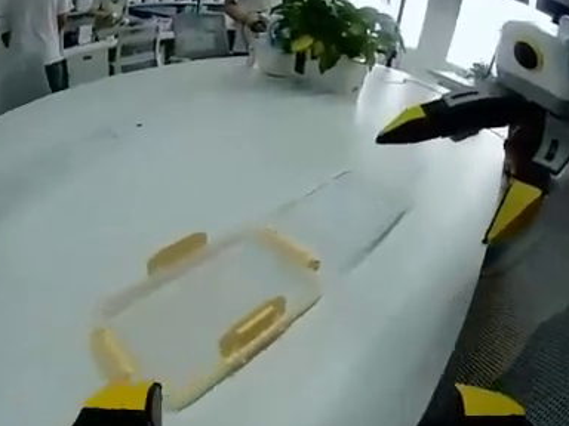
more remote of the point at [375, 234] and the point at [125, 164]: The point at [125, 164].
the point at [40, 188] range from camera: 35cm.
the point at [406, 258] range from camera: 32cm.
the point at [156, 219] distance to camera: 32cm.
